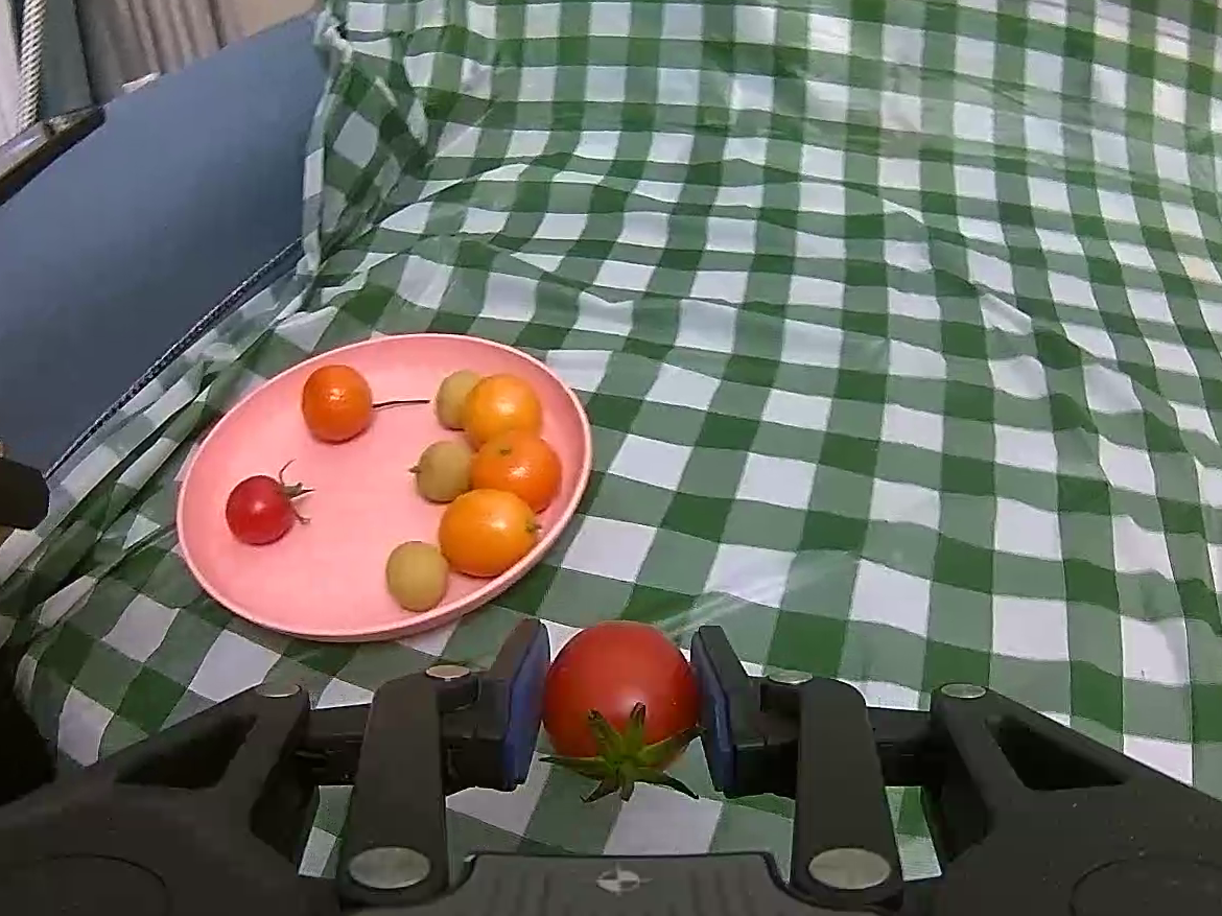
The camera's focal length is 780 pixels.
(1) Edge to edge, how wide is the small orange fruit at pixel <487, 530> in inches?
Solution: 1.5 in
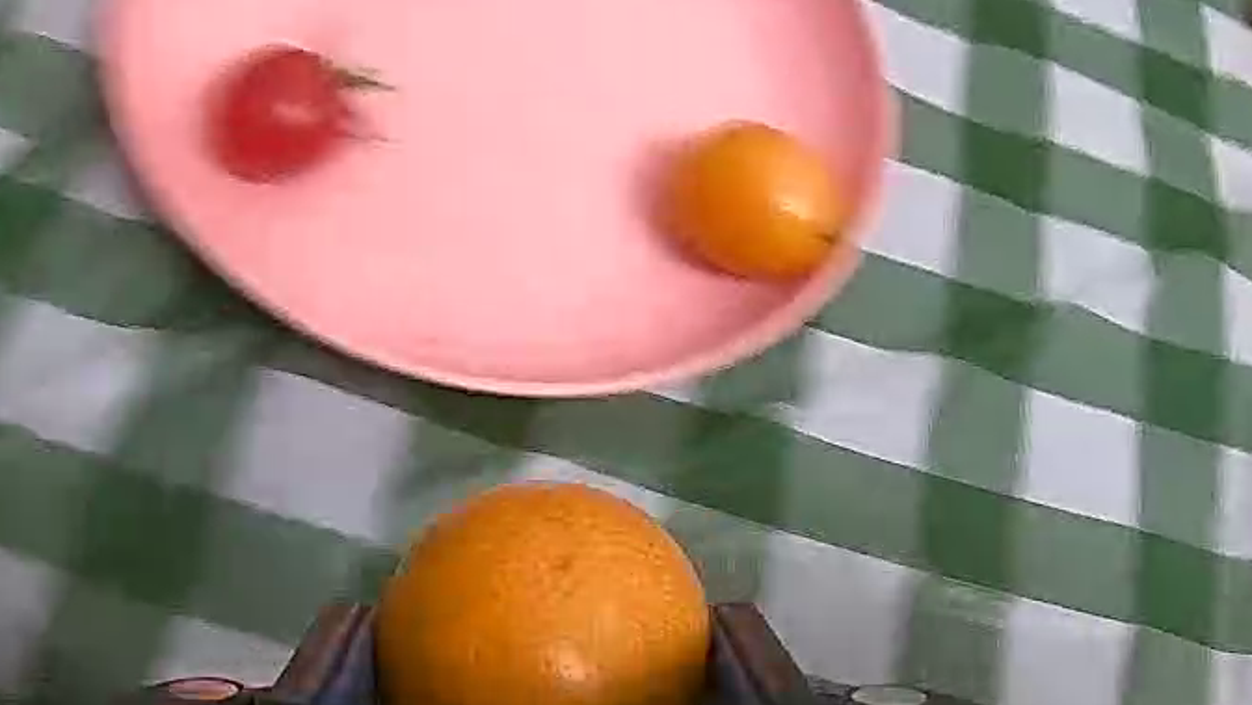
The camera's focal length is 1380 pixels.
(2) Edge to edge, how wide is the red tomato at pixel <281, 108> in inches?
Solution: 1.4 in
